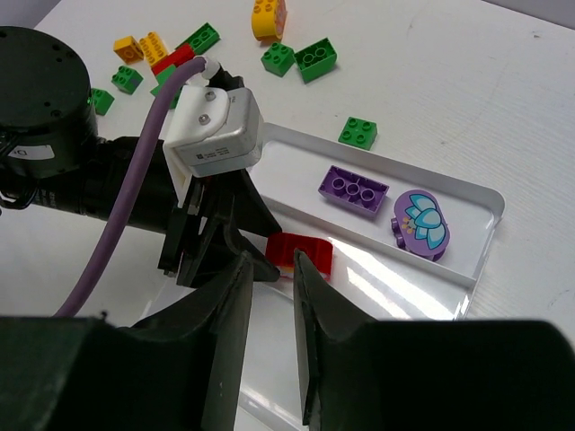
Pushing a blind up over this picture from the bottom, which disappears first: the purple lego seen at (344, 188) or the yellow brick seen at (268, 26)? -> The purple lego
Would you disagree or agree with calling it a mistake to say the purple lego seen at (344, 188) is left of the gripper from the camera's view? -> Agree
